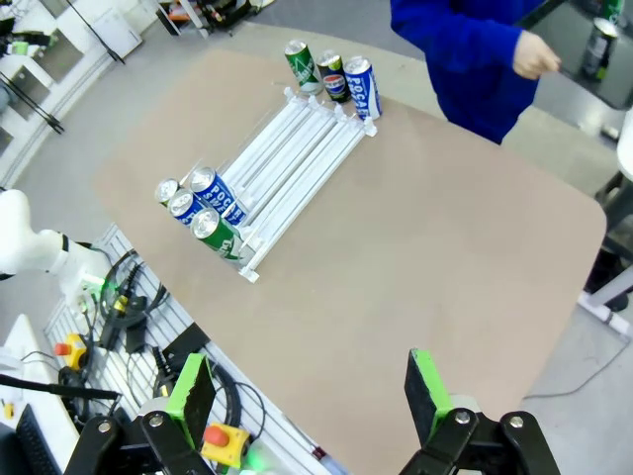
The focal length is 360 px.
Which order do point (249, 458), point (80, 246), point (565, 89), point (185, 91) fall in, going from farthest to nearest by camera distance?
point (565, 89)
point (185, 91)
point (80, 246)
point (249, 458)

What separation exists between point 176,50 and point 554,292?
11.293 ft

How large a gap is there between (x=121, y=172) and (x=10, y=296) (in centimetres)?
268.3

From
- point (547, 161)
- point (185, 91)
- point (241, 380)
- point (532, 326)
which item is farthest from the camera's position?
point (547, 161)

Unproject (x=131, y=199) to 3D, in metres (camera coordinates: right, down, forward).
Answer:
(-0.479, -0.119, 0.837)

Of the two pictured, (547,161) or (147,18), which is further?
(147,18)

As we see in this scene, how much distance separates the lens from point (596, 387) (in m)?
1.044

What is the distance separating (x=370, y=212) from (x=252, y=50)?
7.780ft

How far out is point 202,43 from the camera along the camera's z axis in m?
2.723

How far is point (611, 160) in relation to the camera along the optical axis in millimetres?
1359

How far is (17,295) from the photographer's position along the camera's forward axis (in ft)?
7.522

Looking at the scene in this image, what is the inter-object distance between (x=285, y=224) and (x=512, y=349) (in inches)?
17.21

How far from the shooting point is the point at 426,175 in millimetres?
612

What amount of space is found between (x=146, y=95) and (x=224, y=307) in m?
2.765

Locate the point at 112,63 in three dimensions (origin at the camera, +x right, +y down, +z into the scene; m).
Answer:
(-2.355, -2.087, 3.286)

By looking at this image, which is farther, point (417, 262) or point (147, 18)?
point (147, 18)

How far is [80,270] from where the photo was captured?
851mm

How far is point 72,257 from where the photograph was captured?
0.824m

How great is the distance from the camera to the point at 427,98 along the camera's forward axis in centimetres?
179.7

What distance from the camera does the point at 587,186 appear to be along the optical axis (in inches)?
53.68

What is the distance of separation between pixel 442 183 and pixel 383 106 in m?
0.225

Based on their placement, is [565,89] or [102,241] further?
[565,89]

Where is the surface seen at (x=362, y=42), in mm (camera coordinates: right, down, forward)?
(303, -1360, 2130)
